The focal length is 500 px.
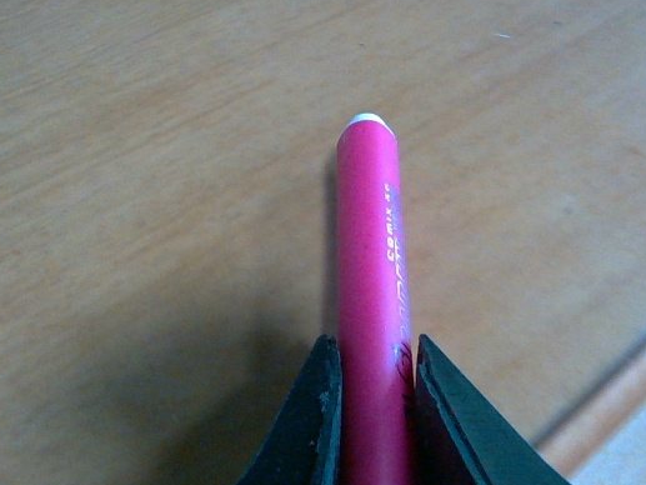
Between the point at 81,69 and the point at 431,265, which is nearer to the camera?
the point at 431,265

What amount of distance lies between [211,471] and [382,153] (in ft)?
0.269

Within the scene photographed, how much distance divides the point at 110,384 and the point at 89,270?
3.3cm

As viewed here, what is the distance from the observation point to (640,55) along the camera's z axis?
0.601 feet

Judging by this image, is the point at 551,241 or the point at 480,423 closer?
the point at 480,423

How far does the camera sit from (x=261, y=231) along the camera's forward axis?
0.135 m

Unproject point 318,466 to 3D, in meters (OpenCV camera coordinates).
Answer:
(-0.001, 0.030, 0.065)

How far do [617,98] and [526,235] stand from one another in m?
0.072

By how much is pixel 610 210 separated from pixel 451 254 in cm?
5.0

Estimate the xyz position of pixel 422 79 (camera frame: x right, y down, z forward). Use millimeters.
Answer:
(34, -56, 174)

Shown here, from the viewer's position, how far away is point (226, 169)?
148mm

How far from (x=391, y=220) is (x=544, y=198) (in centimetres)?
5.9

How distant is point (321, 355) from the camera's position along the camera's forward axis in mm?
91

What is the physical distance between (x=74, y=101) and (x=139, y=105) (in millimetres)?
22

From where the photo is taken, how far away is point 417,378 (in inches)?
3.39

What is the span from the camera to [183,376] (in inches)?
4.47

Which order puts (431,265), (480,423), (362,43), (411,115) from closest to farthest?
(480,423), (431,265), (411,115), (362,43)

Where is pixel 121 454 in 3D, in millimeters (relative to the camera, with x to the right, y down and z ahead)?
(-43, 45, 104)

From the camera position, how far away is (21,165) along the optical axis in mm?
150

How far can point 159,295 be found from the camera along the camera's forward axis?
12.5cm

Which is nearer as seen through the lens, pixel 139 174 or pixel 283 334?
pixel 283 334

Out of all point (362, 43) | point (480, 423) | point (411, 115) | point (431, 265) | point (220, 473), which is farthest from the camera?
point (362, 43)

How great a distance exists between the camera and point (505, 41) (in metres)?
0.187
